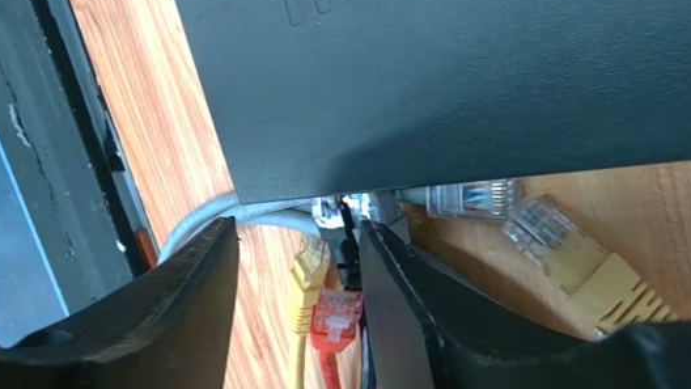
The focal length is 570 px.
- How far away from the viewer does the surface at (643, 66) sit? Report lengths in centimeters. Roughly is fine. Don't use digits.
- ten centimetres
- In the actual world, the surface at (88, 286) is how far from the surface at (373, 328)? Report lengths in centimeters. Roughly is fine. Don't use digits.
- twenty-seven centimetres
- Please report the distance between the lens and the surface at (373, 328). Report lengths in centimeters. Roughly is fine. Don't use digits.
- fifteen centimetres
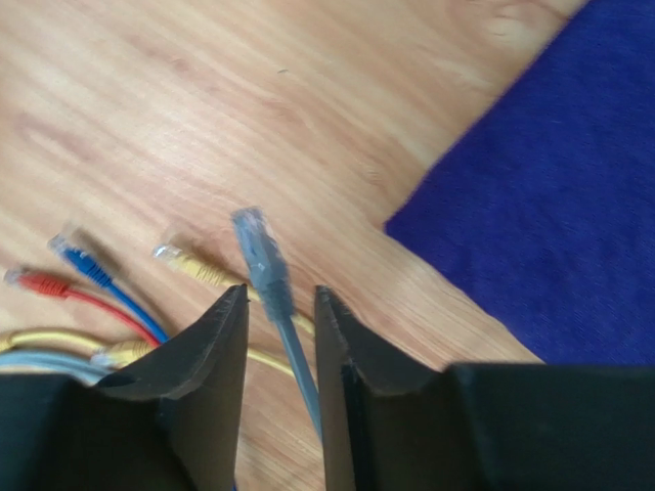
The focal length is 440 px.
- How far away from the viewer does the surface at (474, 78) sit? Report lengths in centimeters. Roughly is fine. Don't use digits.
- twenty-two centimetres
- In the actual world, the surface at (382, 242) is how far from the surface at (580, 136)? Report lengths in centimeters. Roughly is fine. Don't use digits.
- eleven centimetres
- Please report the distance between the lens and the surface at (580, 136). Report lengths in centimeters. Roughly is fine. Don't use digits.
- twenty-two centimetres
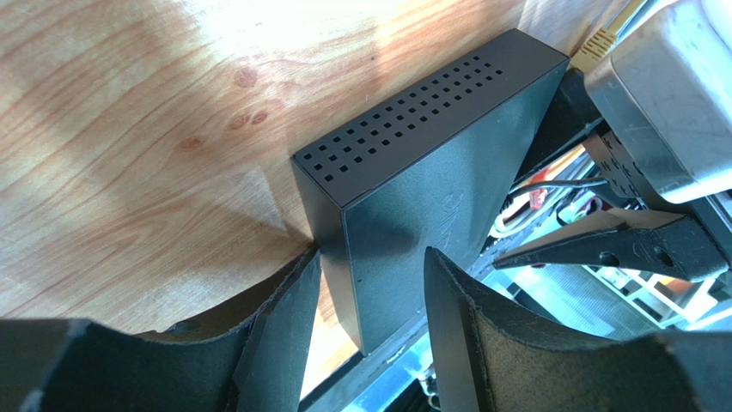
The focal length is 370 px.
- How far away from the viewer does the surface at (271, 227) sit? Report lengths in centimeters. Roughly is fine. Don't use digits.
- twelve centimetres
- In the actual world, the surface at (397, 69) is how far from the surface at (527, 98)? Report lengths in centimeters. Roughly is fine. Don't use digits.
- five centimetres
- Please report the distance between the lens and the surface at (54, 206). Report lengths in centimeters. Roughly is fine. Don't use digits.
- seven centimetres
